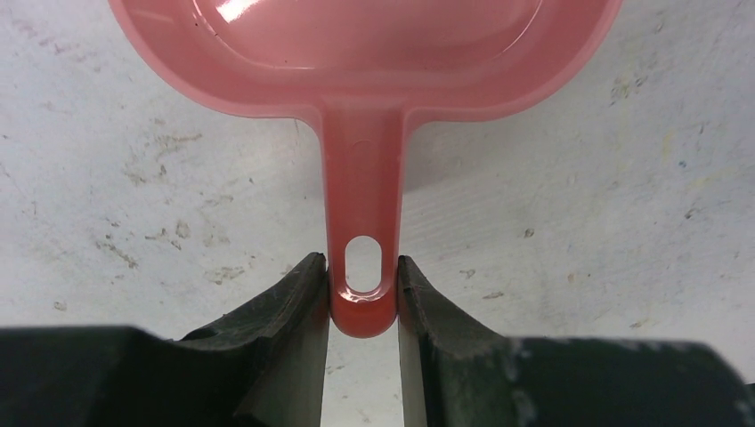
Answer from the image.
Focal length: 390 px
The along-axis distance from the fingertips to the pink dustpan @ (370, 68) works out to 3.7 centimetres.
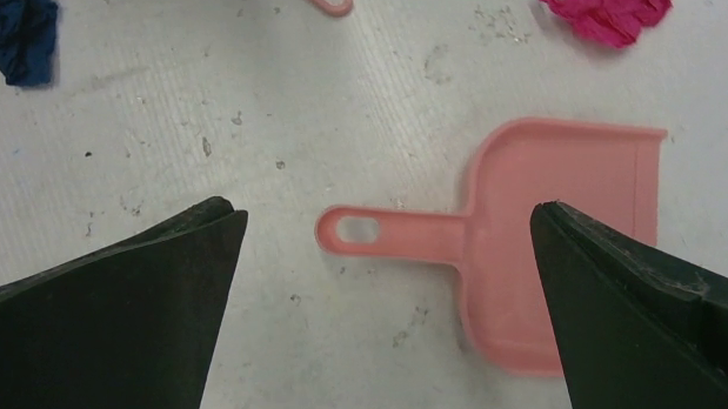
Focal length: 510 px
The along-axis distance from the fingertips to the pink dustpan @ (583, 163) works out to 11.0 centimetres.
